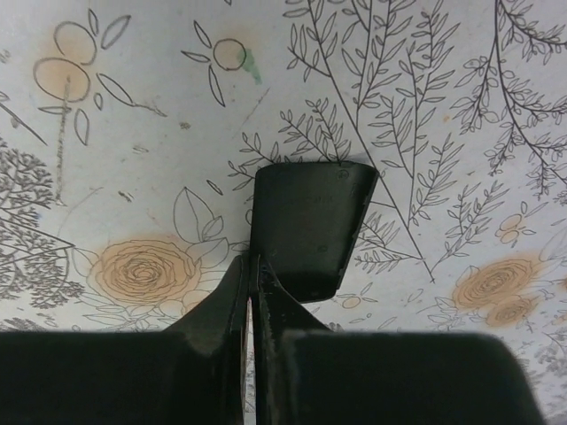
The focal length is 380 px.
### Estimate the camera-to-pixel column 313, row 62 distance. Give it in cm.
10.3 centimeters.

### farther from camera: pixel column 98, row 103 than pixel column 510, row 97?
No.

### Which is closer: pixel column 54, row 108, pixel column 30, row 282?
Pixel column 54, row 108.

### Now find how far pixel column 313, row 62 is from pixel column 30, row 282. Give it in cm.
12.4 centimeters.

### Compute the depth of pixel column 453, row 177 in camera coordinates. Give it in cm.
14.5 centimeters.

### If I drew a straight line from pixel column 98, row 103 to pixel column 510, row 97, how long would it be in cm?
12.3 centimeters.

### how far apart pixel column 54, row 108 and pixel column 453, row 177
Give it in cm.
13.2 centimeters.

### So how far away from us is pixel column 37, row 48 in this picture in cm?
8.5 centimeters.

